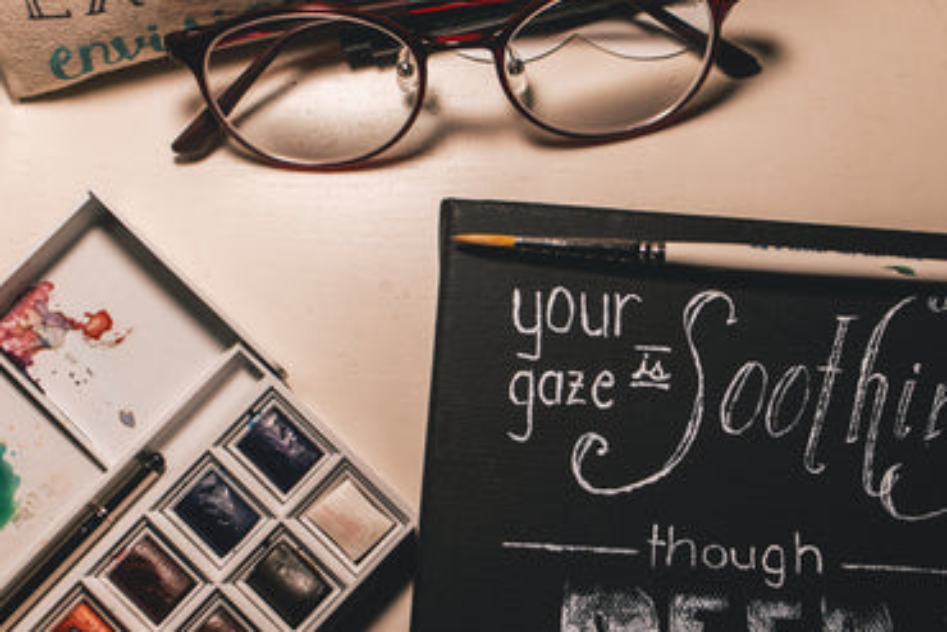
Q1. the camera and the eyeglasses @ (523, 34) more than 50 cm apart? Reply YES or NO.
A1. NO

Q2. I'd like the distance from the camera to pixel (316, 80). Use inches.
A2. about 13.2 in

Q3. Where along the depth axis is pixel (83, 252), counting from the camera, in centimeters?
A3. about 31.7 cm

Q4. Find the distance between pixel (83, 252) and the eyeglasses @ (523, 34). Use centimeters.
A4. about 11.6 cm

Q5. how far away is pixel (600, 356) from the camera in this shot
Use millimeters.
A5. about 315 mm

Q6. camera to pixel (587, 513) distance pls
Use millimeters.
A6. about 311 mm

